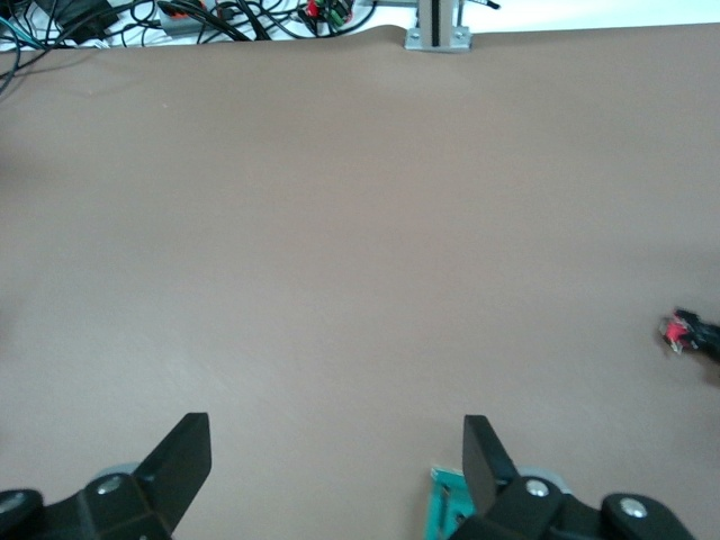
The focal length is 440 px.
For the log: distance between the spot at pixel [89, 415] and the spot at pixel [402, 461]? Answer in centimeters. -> 29.4 centimeters
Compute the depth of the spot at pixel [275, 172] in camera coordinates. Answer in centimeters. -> 50.3 centimeters
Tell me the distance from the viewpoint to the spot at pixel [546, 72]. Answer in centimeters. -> 50.8 centimeters
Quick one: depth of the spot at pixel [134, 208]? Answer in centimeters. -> 51.2 centimeters
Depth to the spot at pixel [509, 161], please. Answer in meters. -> 0.461 meters
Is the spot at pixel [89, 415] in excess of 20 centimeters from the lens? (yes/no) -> yes
